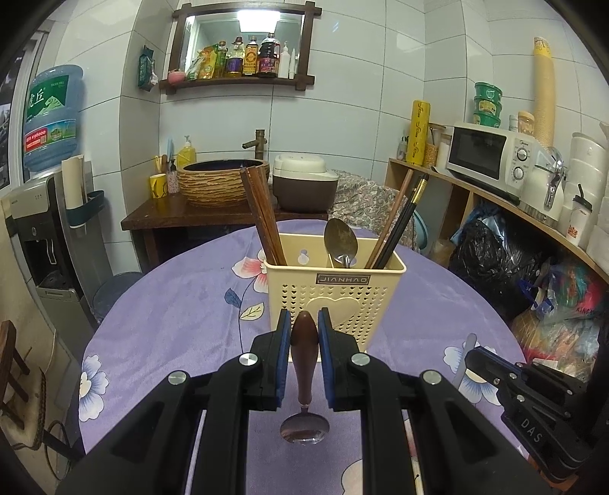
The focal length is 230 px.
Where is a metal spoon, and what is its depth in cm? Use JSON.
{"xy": [339, 238], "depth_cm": 26.4}
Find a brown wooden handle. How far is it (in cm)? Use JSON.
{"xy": [303, 341], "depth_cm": 11.3}
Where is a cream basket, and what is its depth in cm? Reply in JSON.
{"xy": [356, 294], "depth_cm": 23.2}
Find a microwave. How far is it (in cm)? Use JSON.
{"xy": [493, 158], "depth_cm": 62.4}
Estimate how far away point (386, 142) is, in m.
1.183
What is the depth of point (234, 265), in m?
0.466
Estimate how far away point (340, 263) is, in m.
0.279
